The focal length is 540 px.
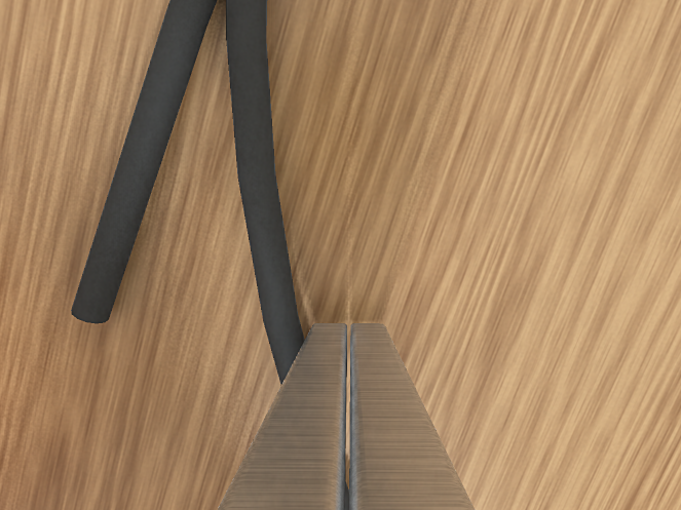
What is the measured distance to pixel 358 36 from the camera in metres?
0.10

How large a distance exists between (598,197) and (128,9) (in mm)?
94

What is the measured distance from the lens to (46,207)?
0.10m

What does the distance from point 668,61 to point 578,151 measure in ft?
0.07

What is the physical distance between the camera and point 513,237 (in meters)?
0.11

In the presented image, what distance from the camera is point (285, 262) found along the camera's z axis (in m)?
0.10

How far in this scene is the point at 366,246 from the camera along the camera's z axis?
0.11 metres

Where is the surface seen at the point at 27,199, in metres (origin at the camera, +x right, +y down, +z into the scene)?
(-0.059, -0.011, 0.104)

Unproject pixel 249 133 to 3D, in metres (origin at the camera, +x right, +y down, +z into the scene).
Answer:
(-0.016, -0.021, 0.095)

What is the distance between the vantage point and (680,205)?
0.347 ft

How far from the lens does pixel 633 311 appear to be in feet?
0.36

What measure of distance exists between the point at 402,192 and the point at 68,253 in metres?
0.07

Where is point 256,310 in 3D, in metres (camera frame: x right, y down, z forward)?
(-0.017, 0.011, 0.110)

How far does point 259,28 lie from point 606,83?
0.06 m

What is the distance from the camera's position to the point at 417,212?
0.10 metres

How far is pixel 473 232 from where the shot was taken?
0.11 m
